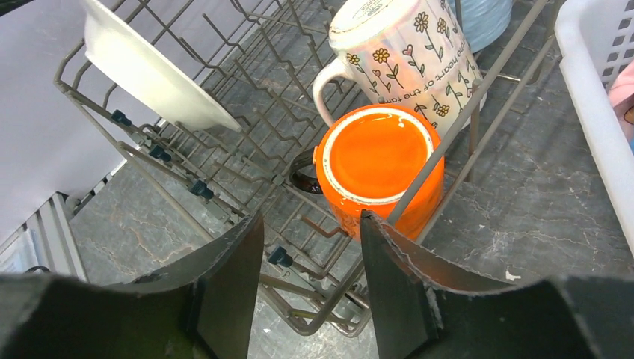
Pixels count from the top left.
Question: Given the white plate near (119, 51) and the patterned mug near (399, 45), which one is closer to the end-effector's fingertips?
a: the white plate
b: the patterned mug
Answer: b: the patterned mug

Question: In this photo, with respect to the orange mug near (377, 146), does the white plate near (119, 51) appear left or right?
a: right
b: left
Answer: b: left

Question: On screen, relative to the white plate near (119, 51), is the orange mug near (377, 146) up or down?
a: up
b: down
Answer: b: down

